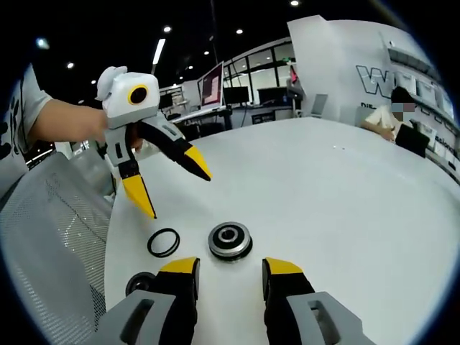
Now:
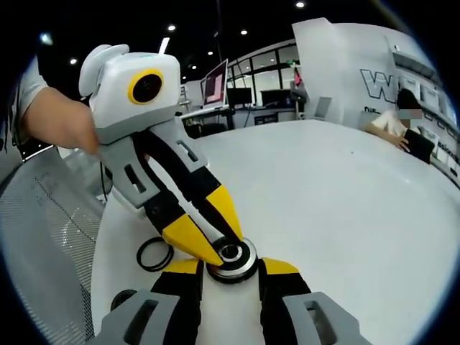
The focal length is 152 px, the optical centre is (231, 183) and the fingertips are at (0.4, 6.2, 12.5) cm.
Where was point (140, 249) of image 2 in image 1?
[150, 238]
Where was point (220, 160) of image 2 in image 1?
[219, 159]
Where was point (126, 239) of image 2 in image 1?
[137, 230]
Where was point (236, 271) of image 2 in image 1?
[233, 249]
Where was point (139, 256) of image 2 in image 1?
[150, 244]
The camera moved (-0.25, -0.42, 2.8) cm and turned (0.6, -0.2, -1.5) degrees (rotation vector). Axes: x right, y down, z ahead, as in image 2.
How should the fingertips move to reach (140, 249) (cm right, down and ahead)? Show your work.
Match in image 1: (150, 238)
Lens distortion: too large to triangulate
Depth ~ 13.9 cm
Right of the camera ~ -10.3 cm
Down from the camera ~ 7.4 cm
From the fingertips = (right, down, depth) - fingertips = (-10.3, 7.4, 13.9) - (0.4, 6.2, 12.5) = (-10.7, 1.2, 1.4) cm
Between the fingers? no
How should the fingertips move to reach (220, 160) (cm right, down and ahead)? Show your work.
Match in image 1: (219, 159)
Lens distortion: small
Corrected for the turn = (219, 159) rotated by (-0.6, 0.2, 1.5) degrees = (220, 160)
Shift in x = 220 - 220 = 0 px, too small to triangulate
Depth ~ 34.1 cm
Right of the camera = (x - centre x) * depth / focal length = (220 - 231) * 34.1 / 152 = -2.5 cm
Down from the camera = (y - centre y) * depth / focal length = (160 - 183) * 34.1 / 152 = -5.2 cm
From the fingertips = (right, down, depth) - fingertips = (-2.5, -5.2, 34.1) - (0.4, 6.2, 12.5) = (-2.9, -11.4, 21.6) cm
Between the fingers? no
